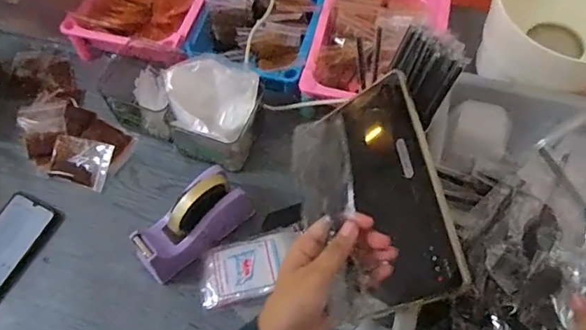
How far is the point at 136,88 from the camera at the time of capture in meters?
0.741

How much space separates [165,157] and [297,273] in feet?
1.325

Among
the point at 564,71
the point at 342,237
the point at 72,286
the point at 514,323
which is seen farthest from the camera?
the point at 564,71

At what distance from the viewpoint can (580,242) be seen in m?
0.446

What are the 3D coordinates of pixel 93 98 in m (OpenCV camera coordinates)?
(-0.326, -0.107, 0.741)

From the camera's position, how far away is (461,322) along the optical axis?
497 millimetres

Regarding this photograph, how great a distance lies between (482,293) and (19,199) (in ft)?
2.080

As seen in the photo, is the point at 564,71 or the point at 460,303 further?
the point at 564,71

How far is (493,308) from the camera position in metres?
0.486

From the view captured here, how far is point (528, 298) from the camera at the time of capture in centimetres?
47.1

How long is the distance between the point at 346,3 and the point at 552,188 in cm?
41.4

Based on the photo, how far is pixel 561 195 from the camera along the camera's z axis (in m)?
0.503

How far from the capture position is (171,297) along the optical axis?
0.604m

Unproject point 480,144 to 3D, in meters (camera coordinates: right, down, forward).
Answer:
(0.246, -0.026, 0.626)

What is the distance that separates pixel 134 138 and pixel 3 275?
0.261 meters

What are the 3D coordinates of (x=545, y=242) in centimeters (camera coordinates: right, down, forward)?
(24.8, 7.7, 46.6)

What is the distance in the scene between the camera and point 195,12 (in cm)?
76.7

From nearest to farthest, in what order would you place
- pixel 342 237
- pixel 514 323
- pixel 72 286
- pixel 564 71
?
pixel 342 237, pixel 514 323, pixel 72 286, pixel 564 71

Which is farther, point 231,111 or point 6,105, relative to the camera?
point 6,105

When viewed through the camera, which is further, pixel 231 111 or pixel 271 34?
pixel 271 34

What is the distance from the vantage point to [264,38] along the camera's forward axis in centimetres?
72.7

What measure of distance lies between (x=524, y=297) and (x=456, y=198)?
0.132 metres

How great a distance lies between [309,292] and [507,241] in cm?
27.7
